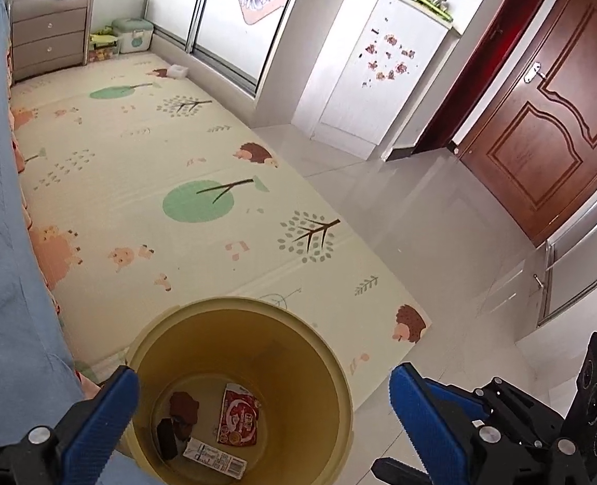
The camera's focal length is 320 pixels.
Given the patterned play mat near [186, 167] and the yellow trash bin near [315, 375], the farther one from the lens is the patterned play mat.
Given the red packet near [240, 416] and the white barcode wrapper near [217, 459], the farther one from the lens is the red packet.
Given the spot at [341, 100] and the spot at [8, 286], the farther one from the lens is the spot at [341, 100].
